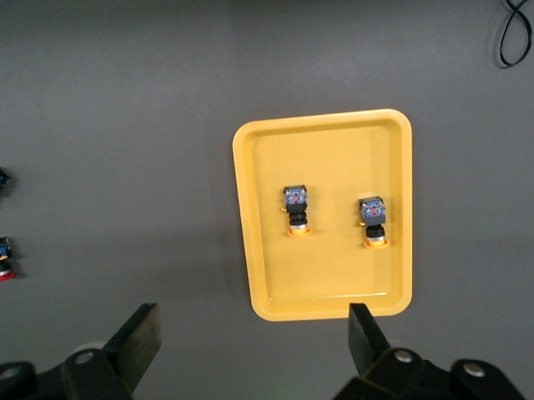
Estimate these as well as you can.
Verify: width of the yellow tray > 7 inches? Answer yes or no.
yes
What's the distance from my viewpoint to the yellow tray, in inches?
Roughly 20.2 inches from the viewpoint.
